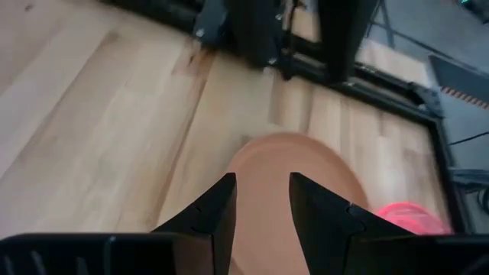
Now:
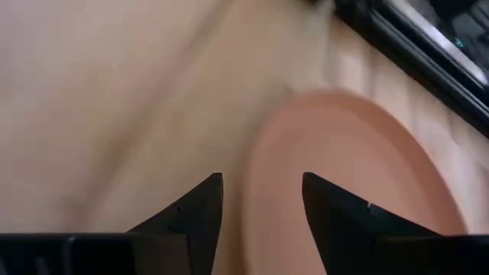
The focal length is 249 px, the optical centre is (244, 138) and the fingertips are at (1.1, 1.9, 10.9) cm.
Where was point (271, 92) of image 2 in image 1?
[234, 139]
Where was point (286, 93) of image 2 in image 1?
[244, 140]
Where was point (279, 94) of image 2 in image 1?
[239, 141]
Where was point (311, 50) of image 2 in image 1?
[259, 106]
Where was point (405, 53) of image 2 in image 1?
[334, 85]
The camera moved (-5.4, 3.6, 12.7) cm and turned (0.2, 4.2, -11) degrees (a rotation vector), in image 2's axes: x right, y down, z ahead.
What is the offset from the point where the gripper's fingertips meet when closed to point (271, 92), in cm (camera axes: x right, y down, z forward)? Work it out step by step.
Same point in image 1: (234, 139)
Lens distortion: small
With the camera's turn undone = (234, 139) rotated by (-0.2, -4.2, 11) degrees = (216, 136)
Disparity in x = 216 - 271 = -55 px
Pixels from centre = 216 - 244 = -28 px
Depth = (focal length * move right - pixels from centre * move ahead) / disparity = (249 * (-5.4) - (-28) * 12.7) / (-55) = (-1344.6 - (-355.6)) / (-55) = -989 / (-55) = 18.0 cm
Right of the camera = (x - centre x) * depth / focal length = (271 - 244) * 18.0 / 249 = 2.0 cm
Down from the camera = (y - centre y) * depth / focal length = (92 - 138) * 18.0 / 249 = -3.3 cm
From the fingertips = (right, down, depth) - fingertips = (2.0, -3.3, 18.0) - (1.1, 1.9, 10.9) = (0.9, -5.2, 7.1) cm
Between the fingers? no
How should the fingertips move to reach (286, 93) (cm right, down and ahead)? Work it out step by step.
Same point in image 1: (244, 140)
Lens distortion: small
With the camera's turn undone = (244, 140) rotated by (-0.2, -4.2, 11) degrees = (225, 139)
Disparity in x = 225 - 286 = -61 px
Pixels from centre = 225 - 244 = -19 px
Depth = (focal length * move right - pixels from centre * move ahead) / disparity = (249 * (-5.4) - (-19) * 12.7) / (-61) = (-1344.6 - (-241.3)) / (-61) = -1103.3 / (-61) = 18.1 cm
Right of the camera = (x - centre x) * depth / focal length = (286 - 244) * 18.1 / 249 = 3.1 cm
Down from the camera = (y - centre y) * depth / focal length = (93 - 138) * 18.1 / 249 = -3.3 cm
From the fingertips = (right, down, depth) - fingertips = (3.1, -3.3, 18.1) - (1.1, 1.9, 10.9) = (2.0, -5.2, 7.2) cm
Between the fingers? no
